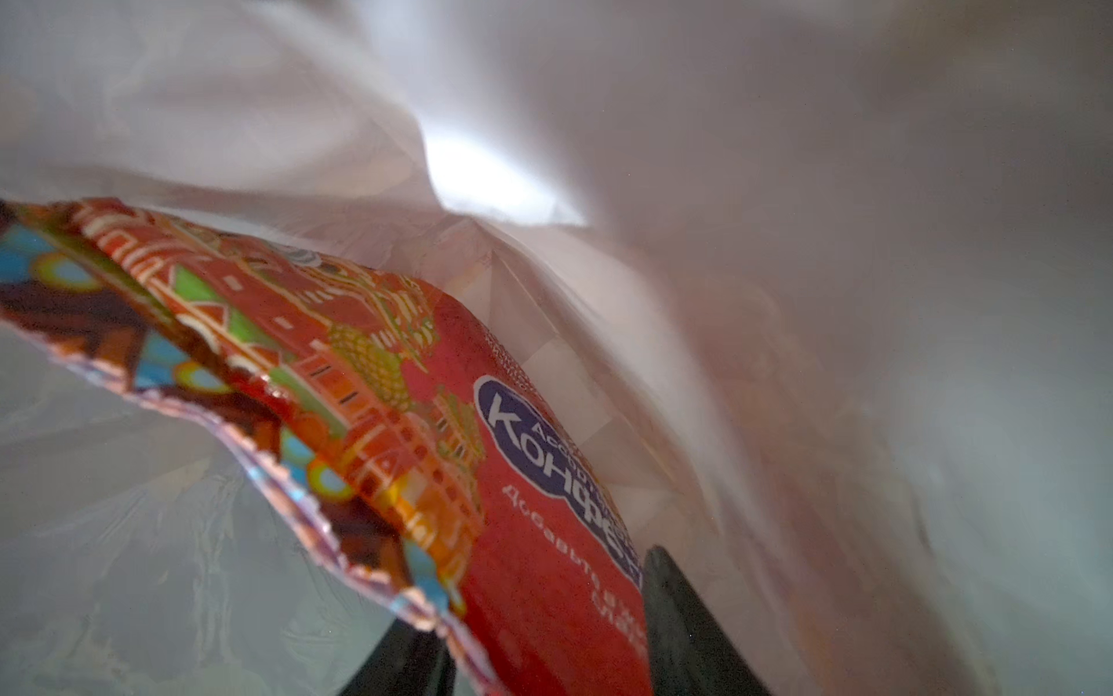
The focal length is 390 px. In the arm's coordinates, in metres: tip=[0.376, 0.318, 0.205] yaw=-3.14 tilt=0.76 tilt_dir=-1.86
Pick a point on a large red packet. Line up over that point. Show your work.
Large red packet: pixel (433, 373)
Going straight down, the gripper lands at: (555, 566)
Gap right in the picture ≈ -0.033 m
Gap up in the picture ≈ 0.042 m
Picture right, in the arm's axes = (cos(yaw), sin(yaw)) = (cos(-3.14), sin(-3.14)) = (-1.000, -0.002)
Picture up, in the arm's axes = (-sin(yaw), cos(yaw)) = (0.002, -1.000)
Move = gap right * picture right + gap up * picture up = -0.033 * (-1.000, -0.002) + 0.042 * (0.002, -1.000) = (0.033, -0.042) m
New position = tip + move = (0.376, 0.318) + (0.033, -0.042) = (0.409, 0.276) m
Length of the move = sqrt(0.033^2 + (-0.042)^2) = 0.053 m
Lined up to begin with (within 0.02 m)? 0.053 >= 0.02, so no
